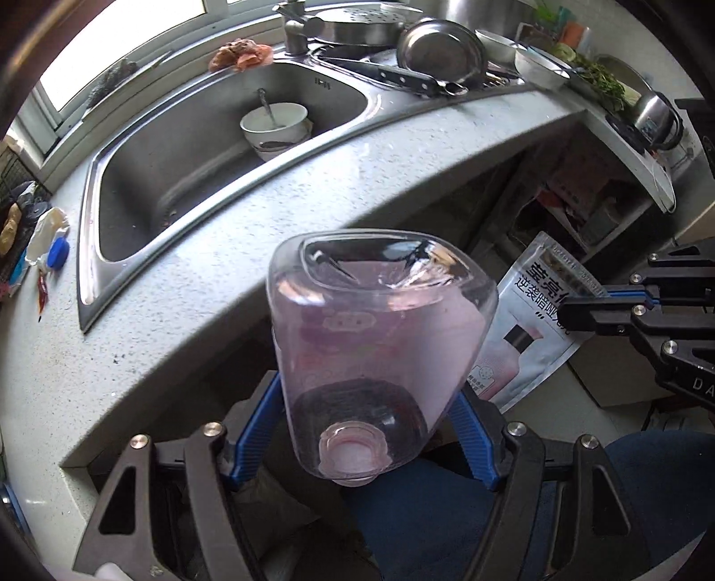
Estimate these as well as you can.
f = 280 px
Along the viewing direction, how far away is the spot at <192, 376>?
Approximately 19 centimeters
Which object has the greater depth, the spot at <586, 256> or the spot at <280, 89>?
The spot at <586, 256>
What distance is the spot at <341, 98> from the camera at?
Approximately 33 centimeters
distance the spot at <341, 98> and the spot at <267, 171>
Approximately 23 centimeters
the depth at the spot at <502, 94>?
Approximately 30 centimeters
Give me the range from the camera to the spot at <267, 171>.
Approximately 21 centimeters
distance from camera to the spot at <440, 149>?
Approximately 23 centimeters
